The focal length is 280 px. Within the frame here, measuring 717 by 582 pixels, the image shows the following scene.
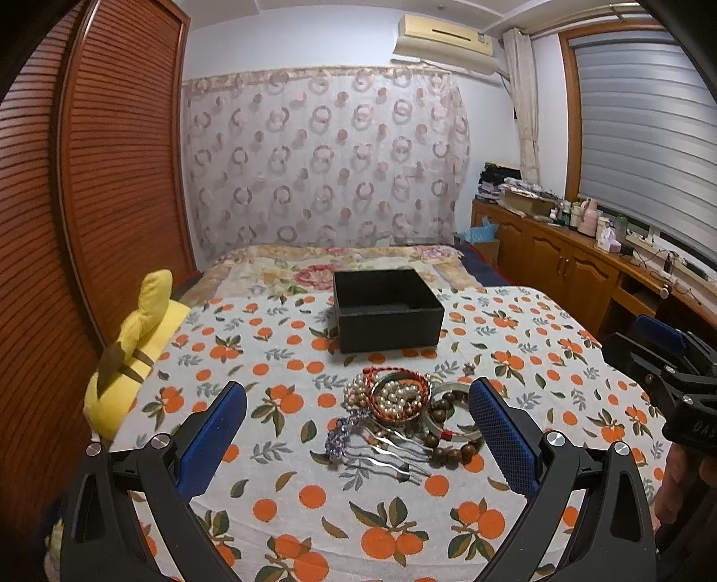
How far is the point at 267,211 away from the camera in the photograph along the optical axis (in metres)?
2.023

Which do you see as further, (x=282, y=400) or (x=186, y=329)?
(x=186, y=329)

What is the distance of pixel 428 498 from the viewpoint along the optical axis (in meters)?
0.175

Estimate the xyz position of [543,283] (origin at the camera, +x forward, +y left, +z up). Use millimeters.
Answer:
(1463, -1176, 138)

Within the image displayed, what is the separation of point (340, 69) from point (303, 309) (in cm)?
214.3

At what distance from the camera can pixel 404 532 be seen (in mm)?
150

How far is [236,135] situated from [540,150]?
244.0 cm

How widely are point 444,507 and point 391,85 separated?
241.4 cm

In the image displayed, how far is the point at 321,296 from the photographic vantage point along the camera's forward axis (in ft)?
1.540

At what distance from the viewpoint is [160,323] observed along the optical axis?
0.507m

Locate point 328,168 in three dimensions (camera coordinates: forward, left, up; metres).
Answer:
(1.941, 0.229, 1.054)

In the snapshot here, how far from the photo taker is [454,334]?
1.228 ft

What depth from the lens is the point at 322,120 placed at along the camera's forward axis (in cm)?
174.9

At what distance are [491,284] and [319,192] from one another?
1.478m

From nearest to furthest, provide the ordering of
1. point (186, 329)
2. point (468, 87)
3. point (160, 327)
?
point (186, 329), point (160, 327), point (468, 87)

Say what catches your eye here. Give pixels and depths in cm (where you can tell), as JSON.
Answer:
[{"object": "pearl string", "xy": [397, 396]}, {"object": "dark wooden bead bracelet", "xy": [448, 452]}, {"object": "yellow plush toy", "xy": [135, 345], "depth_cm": 40.7}, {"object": "red cord bracelet", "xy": [381, 372]}, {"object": "floral bedspread", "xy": [341, 264]}, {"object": "open black box", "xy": [388, 309]}]

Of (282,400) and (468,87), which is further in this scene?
(468,87)

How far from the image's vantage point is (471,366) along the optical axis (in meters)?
0.315
